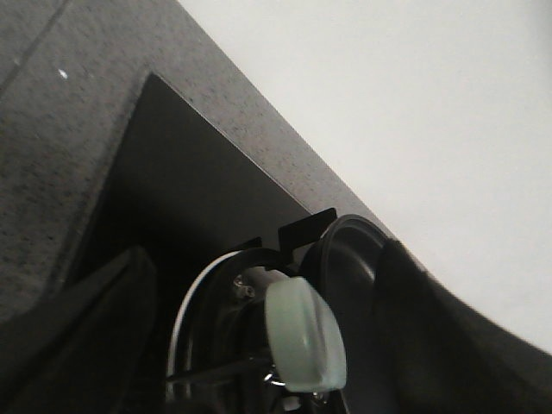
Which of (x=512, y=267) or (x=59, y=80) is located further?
(x=512, y=267)

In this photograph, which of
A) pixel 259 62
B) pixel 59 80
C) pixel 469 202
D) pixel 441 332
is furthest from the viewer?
pixel 469 202

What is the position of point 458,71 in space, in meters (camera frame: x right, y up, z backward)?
(0.174, 0.112, -0.409)

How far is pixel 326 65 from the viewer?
0.415 meters

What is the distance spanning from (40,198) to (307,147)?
319 millimetres

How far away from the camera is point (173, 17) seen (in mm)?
372

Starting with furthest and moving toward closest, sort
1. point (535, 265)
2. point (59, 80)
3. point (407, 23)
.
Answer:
point (535, 265), point (407, 23), point (59, 80)

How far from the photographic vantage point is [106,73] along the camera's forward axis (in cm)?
28.1

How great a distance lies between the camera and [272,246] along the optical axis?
354 millimetres

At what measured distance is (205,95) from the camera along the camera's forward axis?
1.197ft

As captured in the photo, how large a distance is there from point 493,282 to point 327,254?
0.571 metres

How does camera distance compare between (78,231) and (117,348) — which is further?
(78,231)

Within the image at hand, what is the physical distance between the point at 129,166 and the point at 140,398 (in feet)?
0.427

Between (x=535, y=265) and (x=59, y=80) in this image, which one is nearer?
(x=59, y=80)

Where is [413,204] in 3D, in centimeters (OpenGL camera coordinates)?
(18.0, -2.3, -55.8)

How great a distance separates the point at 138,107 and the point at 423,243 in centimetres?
47.3

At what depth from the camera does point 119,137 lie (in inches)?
10.58

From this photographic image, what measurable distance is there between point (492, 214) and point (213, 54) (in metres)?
0.410

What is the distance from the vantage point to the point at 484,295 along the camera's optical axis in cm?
72.0

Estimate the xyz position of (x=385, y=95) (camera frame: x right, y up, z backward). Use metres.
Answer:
(0.111, 0.095, -0.435)

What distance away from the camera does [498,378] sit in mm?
68

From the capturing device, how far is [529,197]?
532 mm

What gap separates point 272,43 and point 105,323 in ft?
1.180
